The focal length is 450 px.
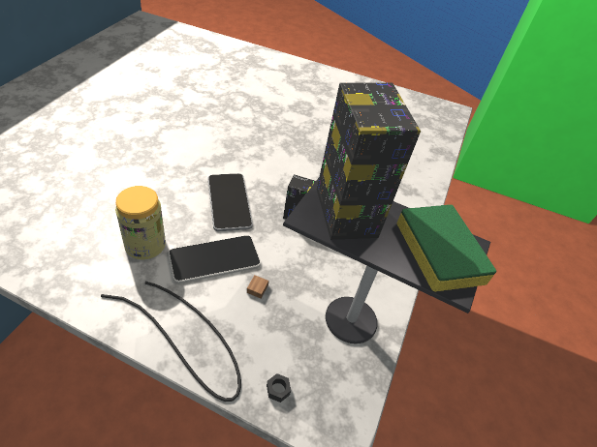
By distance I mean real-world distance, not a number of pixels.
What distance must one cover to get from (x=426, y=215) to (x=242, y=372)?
35.5 cm

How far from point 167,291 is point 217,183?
28.3 cm

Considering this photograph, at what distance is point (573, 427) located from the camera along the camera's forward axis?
1555 mm

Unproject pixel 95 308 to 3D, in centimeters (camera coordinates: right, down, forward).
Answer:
(-33.5, 14.0, 71.5)

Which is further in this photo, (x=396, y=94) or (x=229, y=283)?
(x=229, y=283)

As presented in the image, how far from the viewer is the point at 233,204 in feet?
2.970

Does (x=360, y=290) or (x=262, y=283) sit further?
(x=262, y=283)

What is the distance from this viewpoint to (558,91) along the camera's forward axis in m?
1.913

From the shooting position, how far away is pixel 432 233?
22.55 inches

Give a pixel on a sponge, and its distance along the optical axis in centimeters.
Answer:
(445,248), 55.9 centimeters

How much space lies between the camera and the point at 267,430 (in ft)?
2.064

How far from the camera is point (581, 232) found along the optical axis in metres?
2.207

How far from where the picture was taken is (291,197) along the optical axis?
2.826ft

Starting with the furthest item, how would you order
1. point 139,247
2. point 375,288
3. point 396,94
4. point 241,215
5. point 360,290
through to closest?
1. point 241,215
2. point 375,288
3. point 139,247
4. point 360,290
5. point 396,94

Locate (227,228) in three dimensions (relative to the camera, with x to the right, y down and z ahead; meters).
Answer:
(-0.139, 0.011, 0.861)

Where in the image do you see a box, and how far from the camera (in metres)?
(364, 159), 0.487 metres

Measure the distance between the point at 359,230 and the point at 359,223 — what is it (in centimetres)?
1.3

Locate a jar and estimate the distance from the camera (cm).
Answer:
[141, 222], 71.8 cm

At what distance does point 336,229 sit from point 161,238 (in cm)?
36.3

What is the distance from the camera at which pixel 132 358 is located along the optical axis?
0.668m
